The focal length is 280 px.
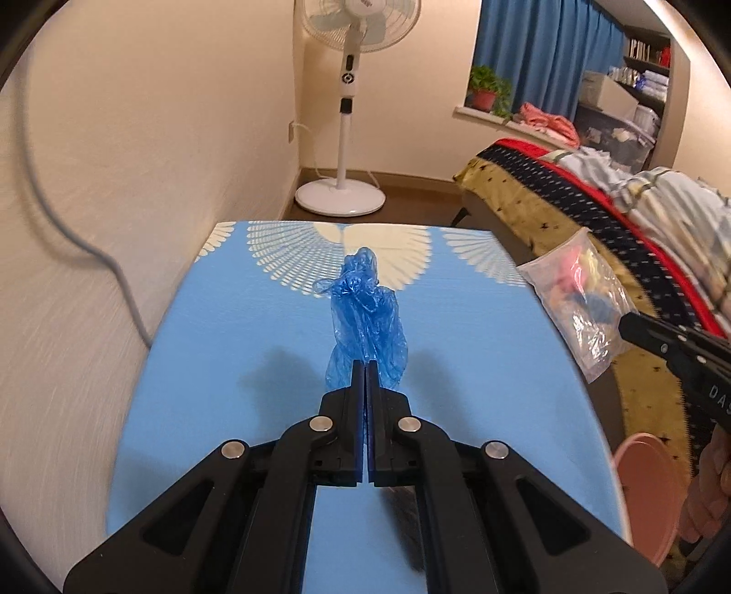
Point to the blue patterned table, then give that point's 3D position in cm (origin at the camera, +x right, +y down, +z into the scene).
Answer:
[238, 366], at (-11.6, 6.1, 23.2)

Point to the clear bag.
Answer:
[576,302]

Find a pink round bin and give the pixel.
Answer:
(640, 494)

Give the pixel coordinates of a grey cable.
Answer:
(92,247)

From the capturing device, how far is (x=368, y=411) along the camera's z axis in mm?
89

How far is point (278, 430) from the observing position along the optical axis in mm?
198

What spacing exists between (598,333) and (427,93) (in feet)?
4.45

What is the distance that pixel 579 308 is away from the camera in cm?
14.5

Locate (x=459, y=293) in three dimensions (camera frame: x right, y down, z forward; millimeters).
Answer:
(116, -7, 338)

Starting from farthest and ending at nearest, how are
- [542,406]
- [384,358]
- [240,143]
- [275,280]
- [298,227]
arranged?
1. [240,143]
2. [298,227]
3. [275,280]
4. [542,406]
5. [384,358]

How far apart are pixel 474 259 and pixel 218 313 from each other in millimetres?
345

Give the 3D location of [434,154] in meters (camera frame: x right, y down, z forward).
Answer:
(0.352, -0.743, 1.289)

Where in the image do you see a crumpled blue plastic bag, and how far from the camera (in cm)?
(366, 315), 14.4 cm

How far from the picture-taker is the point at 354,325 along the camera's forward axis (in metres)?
0.14

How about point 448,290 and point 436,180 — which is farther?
point 436,180

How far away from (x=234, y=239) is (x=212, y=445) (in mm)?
280

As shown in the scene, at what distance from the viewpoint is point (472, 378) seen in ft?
0.83

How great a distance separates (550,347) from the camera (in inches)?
10.90

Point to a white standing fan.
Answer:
[347,114]

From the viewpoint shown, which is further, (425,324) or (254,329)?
(425,324)

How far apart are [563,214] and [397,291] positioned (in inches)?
19.84

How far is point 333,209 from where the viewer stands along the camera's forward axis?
3.494ft

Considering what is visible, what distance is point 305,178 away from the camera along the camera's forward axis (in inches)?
49.76
